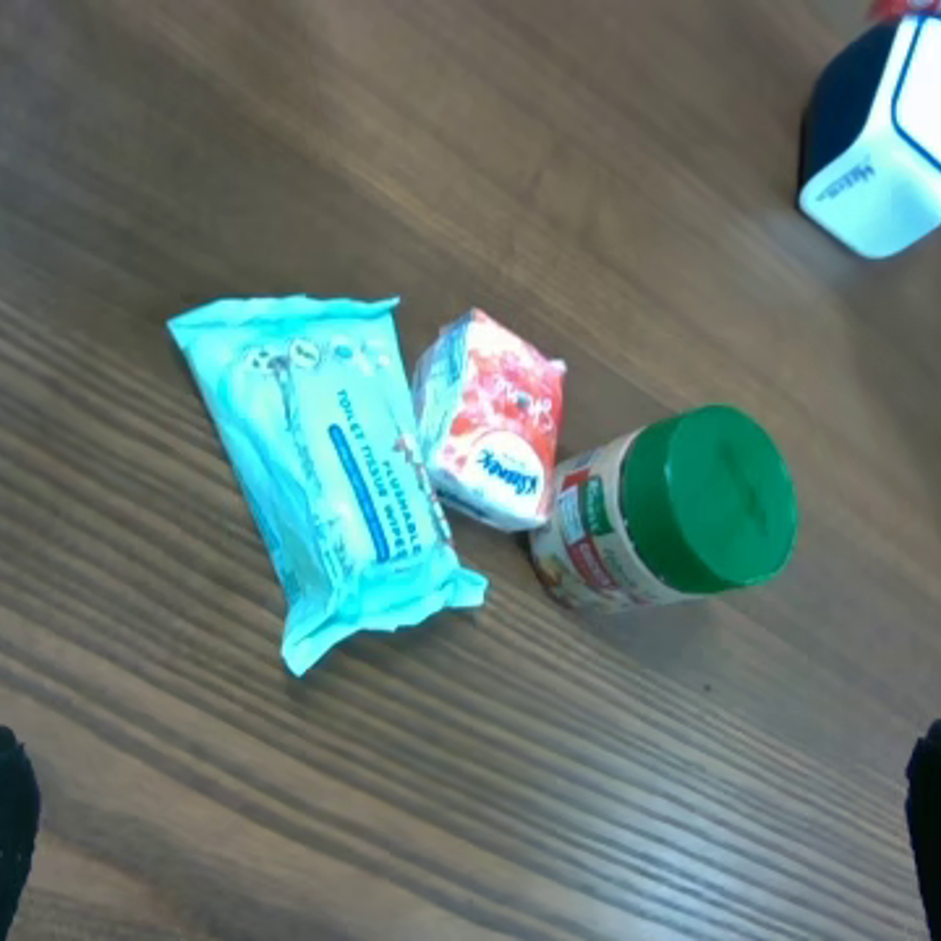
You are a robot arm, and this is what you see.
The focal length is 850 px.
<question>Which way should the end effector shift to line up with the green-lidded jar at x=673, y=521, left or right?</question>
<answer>Confirmed: right.</answer>
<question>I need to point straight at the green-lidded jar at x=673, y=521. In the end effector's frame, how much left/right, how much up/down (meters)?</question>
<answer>The gripper should go 0.066 m right and 0.067 m down.</answer>
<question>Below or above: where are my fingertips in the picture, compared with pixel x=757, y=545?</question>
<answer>In the picture, the fingertips are below pixel x=757, y=545.</answer>
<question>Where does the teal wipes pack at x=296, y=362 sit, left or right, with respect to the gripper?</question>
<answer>I'm going with left.</answer>
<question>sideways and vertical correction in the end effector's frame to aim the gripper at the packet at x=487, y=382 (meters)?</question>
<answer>The sideways and vertical offset from the gripper's axis to the packet at x=487, y=382 is 0.005 m right and 0.037 m down.</answer>
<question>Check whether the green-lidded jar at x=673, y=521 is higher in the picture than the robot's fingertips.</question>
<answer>Yes.</answer>
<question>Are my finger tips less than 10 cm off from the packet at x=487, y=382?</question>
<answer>No.</answer>
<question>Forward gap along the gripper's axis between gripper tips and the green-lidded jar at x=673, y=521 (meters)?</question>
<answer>That'd be 0.176 m.</answer>
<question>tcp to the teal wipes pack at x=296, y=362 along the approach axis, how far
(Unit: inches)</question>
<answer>7.9 in.</answer>
